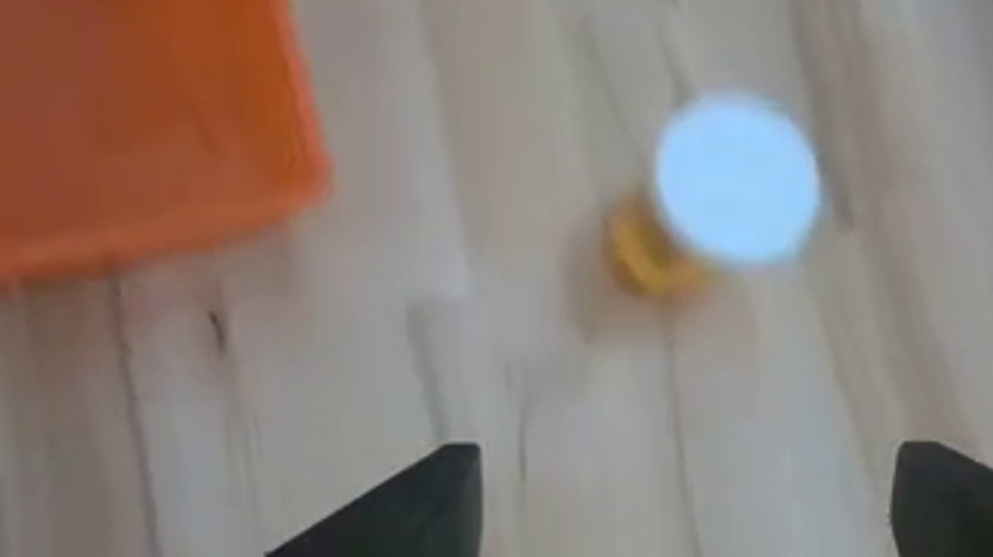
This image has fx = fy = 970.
The orange basket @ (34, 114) on the left side of the tool? Reply YES or NO.
Answer: YES
How far back from the lens is the orange basket? Answer in a sentence.
Answer: The range from the camera to the orange basket is 26.8 centimetres.
What's the straight-line gap from fingertip to the white cap @ (736, 173)? Answer in a sentence.
Answer: The gap from the gripper tips to the white cap @ (736, 173) is around 14.7 centimetres.
Teleop question: on the wrist feed, do I drive up or down to aim at the orange basket? Answer in a sentence.
Answer: To face the orange basket head-on, the arm should shift in its camera frame up.
